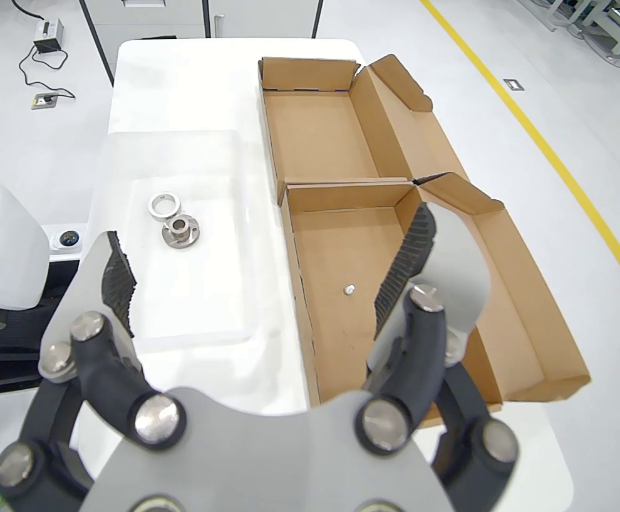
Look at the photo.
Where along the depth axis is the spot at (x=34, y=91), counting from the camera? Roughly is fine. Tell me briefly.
The spot at (x=34, y=91) sits 1.4 metres from the camera.
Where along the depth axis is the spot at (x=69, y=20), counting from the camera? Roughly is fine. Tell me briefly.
The spot at (x=69, y=20) sits 1.6 metres from the camera.
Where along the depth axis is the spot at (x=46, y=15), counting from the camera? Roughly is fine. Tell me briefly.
The spot at (x=46, y=15) sits 1.6 metres from the camera.
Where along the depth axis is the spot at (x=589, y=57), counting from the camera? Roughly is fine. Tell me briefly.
The spot at (x=589, y=57) sits 2.5 metres from the camera.
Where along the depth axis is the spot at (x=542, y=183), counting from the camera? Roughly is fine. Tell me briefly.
The spot at (x=542, y=183) sits 1.7 metres from the camera.
